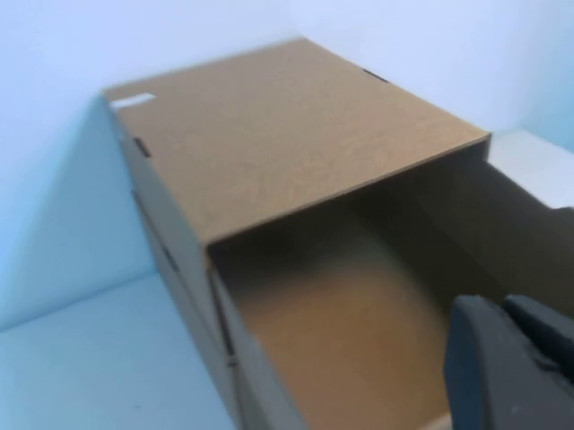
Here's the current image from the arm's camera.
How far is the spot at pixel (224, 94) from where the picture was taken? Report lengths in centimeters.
Somewhere near 56.8 cm.
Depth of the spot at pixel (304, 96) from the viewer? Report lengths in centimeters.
I'd say 55.2 cm.
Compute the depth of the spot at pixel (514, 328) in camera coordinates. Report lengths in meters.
It's about 0.096 m away.
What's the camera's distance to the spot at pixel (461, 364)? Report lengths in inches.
The camera is 3.5 in from the spot at pixel (461, 364).
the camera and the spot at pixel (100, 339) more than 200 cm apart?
no
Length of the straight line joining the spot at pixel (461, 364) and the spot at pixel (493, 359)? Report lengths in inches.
0.3 in
